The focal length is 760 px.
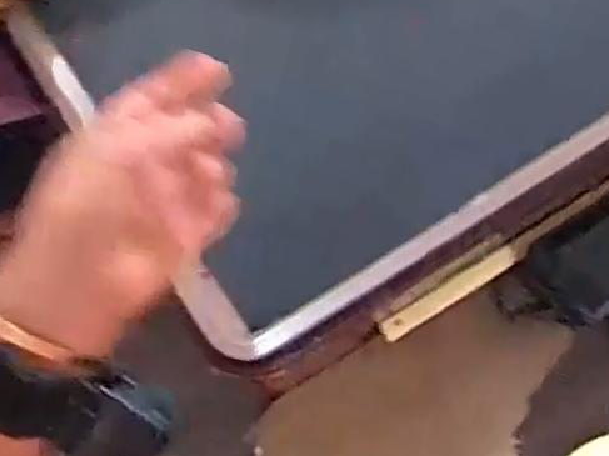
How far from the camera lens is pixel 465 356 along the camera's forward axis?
0.54m

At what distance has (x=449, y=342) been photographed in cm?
54.3

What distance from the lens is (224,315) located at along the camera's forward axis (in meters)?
0.46

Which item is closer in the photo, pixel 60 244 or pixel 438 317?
pixel 60 244

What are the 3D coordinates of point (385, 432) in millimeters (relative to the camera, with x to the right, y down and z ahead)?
(58, 146, 529)

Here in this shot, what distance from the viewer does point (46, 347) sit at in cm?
34.7

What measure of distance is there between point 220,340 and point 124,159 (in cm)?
14.9

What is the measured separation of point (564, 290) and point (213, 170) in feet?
0.99

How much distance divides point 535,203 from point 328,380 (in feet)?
0.68

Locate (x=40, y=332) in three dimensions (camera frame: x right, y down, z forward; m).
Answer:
(-0.117, 0.047, 0.346)

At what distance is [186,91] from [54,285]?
0.380 feet

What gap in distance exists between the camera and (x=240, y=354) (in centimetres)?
46.2

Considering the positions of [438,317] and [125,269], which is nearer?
[125,269]

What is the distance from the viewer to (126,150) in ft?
1.16

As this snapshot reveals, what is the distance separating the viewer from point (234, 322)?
463 millimetres

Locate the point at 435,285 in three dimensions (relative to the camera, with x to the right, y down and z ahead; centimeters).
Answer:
(9.7, 4.3, 55.9)

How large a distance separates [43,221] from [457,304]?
31.3cm

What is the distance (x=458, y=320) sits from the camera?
54.8 centimetres

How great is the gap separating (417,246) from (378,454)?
0.507ft

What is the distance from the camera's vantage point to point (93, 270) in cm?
35.4
